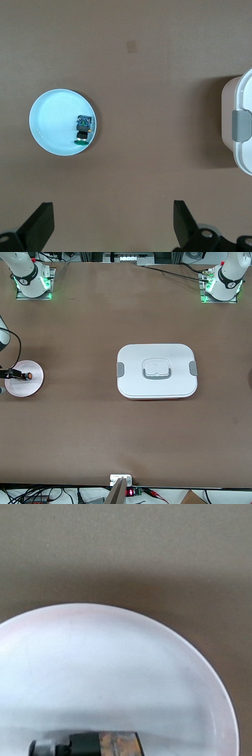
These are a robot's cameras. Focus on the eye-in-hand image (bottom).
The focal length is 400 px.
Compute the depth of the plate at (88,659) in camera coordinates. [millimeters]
The camera sees the plate at (88,659) at a depth of 242 millimeters.
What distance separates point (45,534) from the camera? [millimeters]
Point (45,534) sits 230 millimeters from the camera.
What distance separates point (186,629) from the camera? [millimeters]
Point (186,629) sits 239 millimeters from the camera.
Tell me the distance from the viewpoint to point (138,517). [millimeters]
Point (138,517) sits 226 millimeters from the camera.
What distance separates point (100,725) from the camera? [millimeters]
In this image, the depth of point (100,725) is roughly 251 millimeters.
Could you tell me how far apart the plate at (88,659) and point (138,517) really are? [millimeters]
Straight-line distance, the plate at (88,659) to point (138,517): 88 millimeters.
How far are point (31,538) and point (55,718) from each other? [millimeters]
The distance from point (31,538) to point (55,718) is 111 millimeters.
